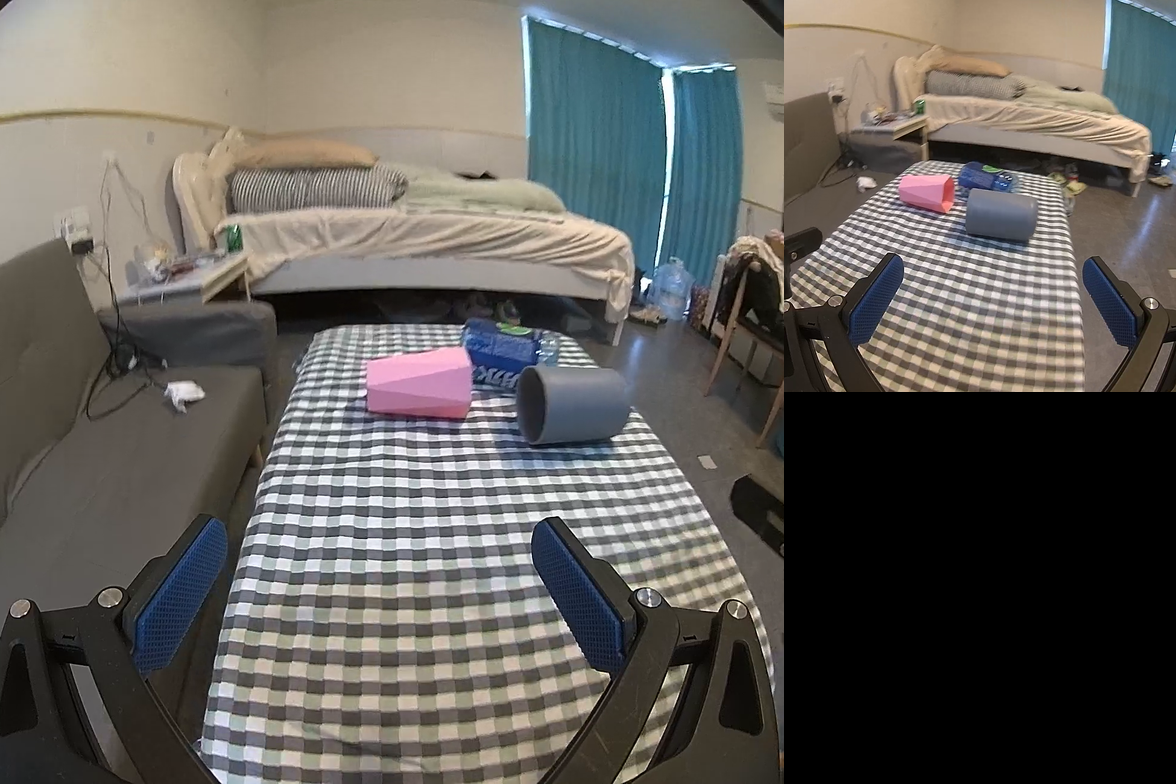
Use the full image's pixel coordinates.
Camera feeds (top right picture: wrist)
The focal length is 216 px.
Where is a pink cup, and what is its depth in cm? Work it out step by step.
Position in the image: (928, 192)
Edge pixels: (926, 175), (926, 209)
Size in the image = 209 - 175 = 34 px
Actual size: about 6.1 cm
Distance from the camera = focal length * actual size / size in the image = 216 * 6.1 / 34 = 38.8 cm
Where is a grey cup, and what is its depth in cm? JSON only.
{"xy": [1000, 216], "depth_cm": 29.9}
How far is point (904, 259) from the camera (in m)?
0.275
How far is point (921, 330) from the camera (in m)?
0.186
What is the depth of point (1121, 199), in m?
1.544
